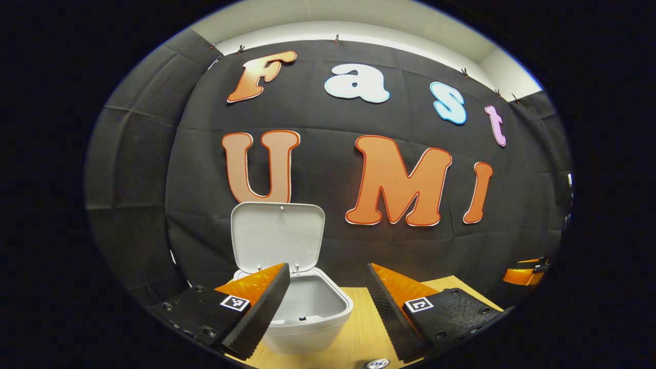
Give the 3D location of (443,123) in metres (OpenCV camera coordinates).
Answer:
(0.464, -0.301, 0.495)

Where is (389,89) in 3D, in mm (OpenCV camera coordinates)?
(240, -448, 505)

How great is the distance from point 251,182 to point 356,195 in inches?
14.66

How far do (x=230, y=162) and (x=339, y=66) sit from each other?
633 mm

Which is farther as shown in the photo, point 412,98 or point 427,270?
point 427,270

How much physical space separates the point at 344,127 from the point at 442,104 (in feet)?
1.511

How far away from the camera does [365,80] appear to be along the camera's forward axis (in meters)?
0.506

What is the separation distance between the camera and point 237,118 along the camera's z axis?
515mm

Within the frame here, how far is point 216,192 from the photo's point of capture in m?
0.552

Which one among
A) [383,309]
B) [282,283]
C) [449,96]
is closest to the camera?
[383,309]

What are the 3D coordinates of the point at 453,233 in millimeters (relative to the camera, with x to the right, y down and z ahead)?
(553, 225, 548)

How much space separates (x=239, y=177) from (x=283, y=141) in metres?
0.228

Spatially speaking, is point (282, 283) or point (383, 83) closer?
point (282, 283)

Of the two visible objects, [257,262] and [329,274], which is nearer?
[257,262]

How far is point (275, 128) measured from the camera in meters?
0.513

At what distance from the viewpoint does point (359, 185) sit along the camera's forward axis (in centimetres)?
52.2

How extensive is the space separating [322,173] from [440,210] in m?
0.481

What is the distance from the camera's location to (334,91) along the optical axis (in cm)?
51.0

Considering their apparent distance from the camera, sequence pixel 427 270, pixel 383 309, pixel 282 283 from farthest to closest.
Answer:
pixel 427 270, pixel 282 283, pixel 383 309

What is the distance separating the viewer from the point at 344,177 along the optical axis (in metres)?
0.523

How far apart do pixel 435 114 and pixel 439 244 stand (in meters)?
0.621

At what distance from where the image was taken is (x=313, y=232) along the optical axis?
0.386m

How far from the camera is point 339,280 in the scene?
61.1 cm
